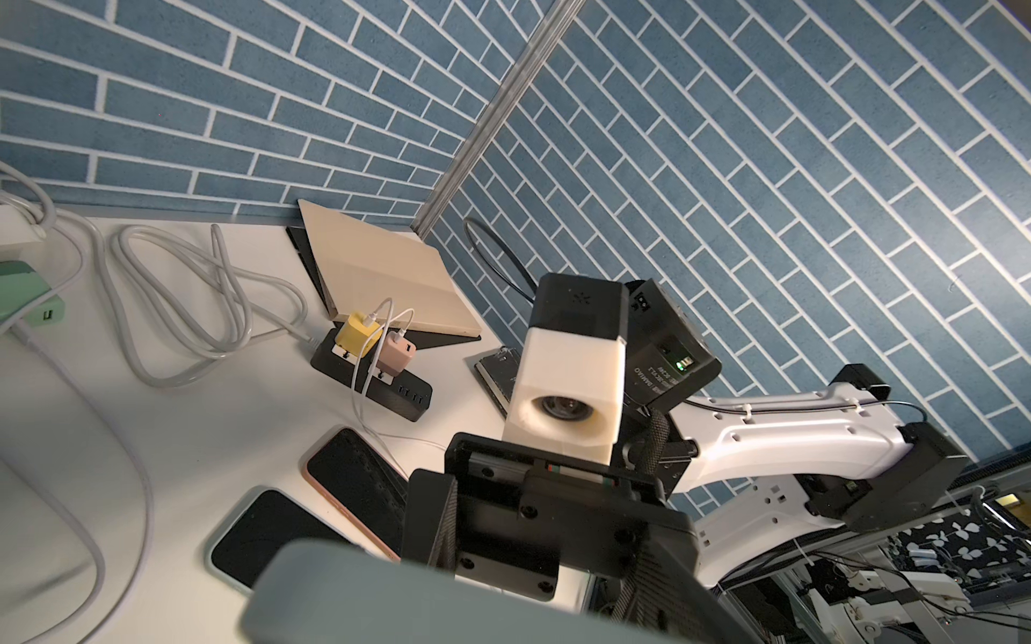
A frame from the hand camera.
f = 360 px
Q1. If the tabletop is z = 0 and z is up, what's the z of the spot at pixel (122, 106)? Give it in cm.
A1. 10.5 centimetres

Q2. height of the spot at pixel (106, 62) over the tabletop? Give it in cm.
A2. 14.2 centimetres

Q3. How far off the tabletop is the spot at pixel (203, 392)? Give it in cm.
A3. 0.0 centimetres

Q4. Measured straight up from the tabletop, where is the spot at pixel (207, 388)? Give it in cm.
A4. 0.0 centimetres

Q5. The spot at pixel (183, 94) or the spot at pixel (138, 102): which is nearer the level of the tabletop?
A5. the spot at pixel (138, 102)

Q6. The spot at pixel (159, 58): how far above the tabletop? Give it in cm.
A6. 16.0 centimetres

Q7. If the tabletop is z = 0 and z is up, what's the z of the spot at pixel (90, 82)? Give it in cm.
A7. 12.0 centimetres

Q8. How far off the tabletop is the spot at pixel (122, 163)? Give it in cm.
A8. 4.2 centimetres

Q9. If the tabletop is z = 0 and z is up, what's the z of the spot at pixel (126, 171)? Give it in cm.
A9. 3.4 centimetres

